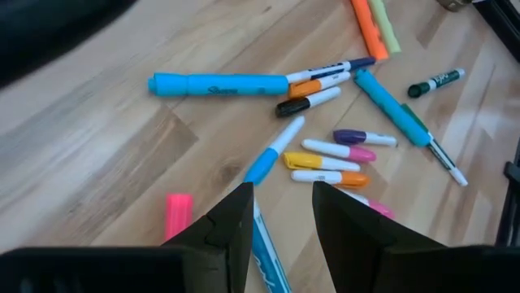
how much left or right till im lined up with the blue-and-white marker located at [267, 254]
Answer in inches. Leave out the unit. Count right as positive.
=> -0.2
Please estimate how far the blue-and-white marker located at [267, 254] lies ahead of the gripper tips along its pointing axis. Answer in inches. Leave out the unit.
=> 2.6
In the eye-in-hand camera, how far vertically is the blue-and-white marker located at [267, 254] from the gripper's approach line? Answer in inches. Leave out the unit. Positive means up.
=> -3.5
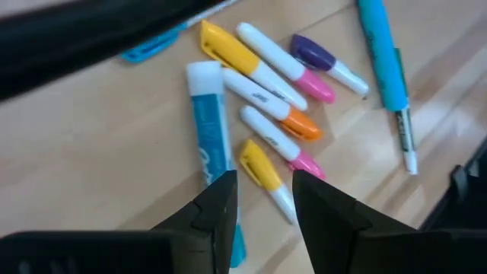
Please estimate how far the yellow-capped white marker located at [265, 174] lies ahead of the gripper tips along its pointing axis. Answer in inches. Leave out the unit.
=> 1.8
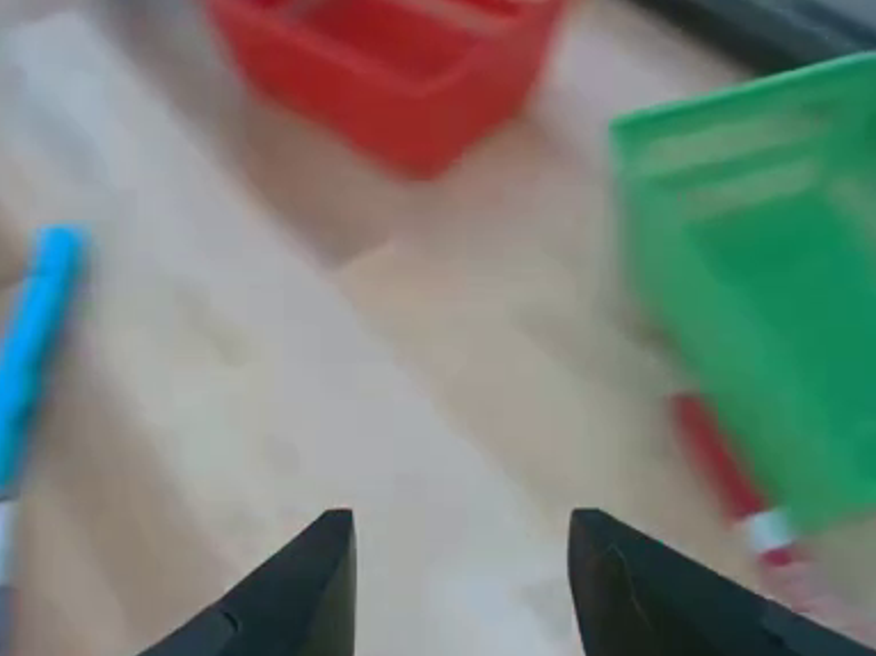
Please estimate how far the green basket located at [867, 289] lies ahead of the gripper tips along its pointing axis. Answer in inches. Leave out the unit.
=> 7.1
